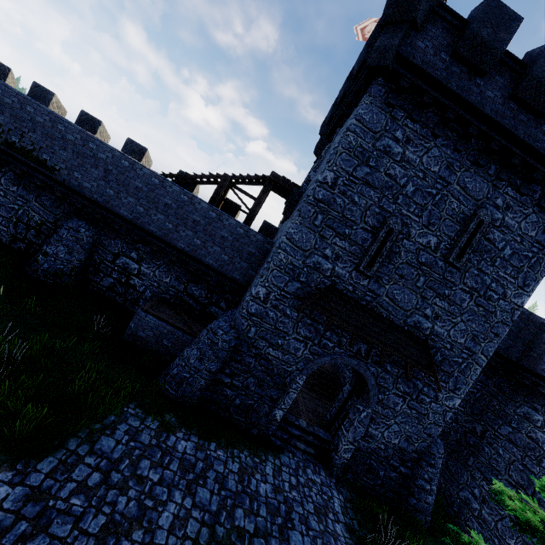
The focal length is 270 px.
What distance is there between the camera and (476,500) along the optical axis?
1278 centimetres

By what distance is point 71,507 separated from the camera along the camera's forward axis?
530cm

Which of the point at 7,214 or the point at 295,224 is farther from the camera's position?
the point at 7,214

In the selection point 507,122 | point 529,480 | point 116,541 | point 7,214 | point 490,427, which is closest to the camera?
point 116,541

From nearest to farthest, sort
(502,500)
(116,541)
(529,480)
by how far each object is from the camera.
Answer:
(502,500)
(116,541)
(529,480)

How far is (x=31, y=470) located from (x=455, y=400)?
540 inches

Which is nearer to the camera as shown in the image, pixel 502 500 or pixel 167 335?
pixel 502 500

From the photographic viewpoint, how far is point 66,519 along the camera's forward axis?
5.11 metres

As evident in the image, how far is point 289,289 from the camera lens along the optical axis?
10398 millimetres

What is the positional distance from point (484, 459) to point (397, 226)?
12.7m

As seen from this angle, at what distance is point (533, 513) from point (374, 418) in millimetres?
6982

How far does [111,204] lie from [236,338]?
867cm

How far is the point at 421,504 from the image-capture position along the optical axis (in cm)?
1101

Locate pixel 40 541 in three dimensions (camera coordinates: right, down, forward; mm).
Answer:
(-3978, 4606, 4672)

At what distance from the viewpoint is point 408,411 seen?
1120 cm

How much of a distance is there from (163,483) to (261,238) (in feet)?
31.8

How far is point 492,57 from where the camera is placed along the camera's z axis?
8.94 metres

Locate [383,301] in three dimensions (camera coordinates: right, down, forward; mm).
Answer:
(4333, 1146, 10625)

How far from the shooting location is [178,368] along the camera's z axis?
32.9 feet

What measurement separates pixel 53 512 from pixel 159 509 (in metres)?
2.04

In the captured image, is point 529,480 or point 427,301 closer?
point 427,301

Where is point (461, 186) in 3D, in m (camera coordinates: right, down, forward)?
(7.11, -3.22, 10.27)

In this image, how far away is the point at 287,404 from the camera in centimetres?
1070
